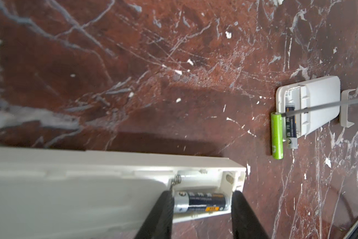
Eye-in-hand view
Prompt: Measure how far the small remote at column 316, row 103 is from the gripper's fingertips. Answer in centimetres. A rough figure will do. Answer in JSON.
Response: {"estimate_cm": 18}

